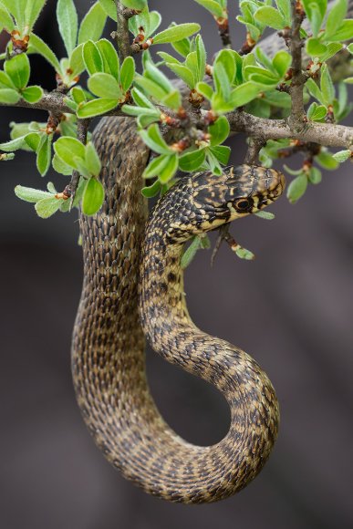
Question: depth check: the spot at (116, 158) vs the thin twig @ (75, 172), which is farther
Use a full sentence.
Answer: Comparing how far the spot at (116, 158) and the thin twig @ (75, 172) are from the camera, the farther is the spot at (116, 158).

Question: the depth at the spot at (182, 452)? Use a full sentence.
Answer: In this image, the depth of the spot at (182, 452) is roughly 39.3 cm.

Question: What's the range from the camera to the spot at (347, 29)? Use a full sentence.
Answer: The spot at (347, 29) is at a depth of 28.0 cm.

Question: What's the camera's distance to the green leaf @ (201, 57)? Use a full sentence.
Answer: The green leaf @ (201, 57) is at a depth of 29.5 cm.

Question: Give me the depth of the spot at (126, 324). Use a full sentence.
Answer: Looking through the camera, the spot at (126, 324) is about 39.2 cm away.

